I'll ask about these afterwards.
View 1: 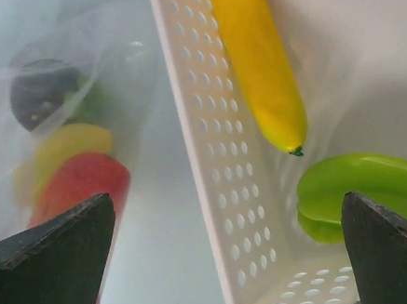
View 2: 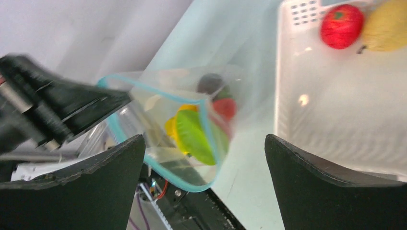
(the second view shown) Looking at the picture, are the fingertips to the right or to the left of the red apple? left
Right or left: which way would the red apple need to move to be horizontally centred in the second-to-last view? right
